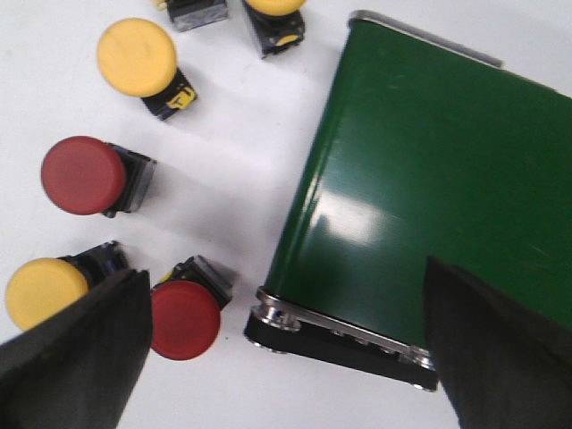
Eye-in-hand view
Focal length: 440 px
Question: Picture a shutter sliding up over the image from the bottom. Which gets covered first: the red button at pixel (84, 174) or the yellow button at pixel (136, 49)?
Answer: The red button

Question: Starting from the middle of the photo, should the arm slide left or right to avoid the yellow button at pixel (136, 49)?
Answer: Right

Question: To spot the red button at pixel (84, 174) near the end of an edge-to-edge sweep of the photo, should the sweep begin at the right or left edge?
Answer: Right

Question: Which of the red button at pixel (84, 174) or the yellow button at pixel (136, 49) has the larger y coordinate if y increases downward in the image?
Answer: The red button

